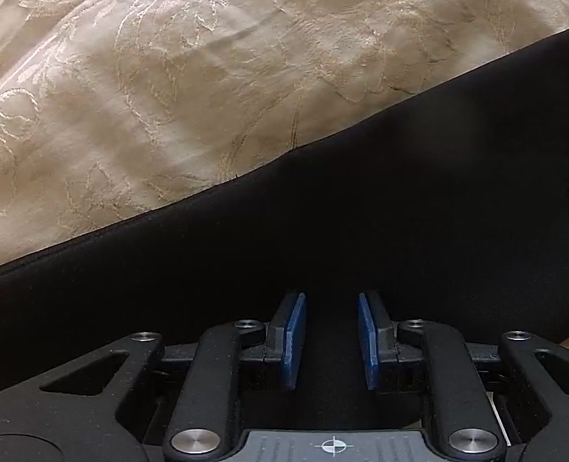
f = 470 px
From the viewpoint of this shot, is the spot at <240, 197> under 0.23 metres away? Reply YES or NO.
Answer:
YES
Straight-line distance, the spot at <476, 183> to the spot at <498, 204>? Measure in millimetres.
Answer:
10 millimetres
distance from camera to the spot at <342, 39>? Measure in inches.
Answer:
The depth is 6.1 inches.
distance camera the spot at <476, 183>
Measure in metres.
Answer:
Roughly 0.135 metres.
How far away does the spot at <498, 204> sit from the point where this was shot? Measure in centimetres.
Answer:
The camera is 13.5 centimetres from the spot at <498, 204>.
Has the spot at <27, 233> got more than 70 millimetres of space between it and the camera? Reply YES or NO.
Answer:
YES
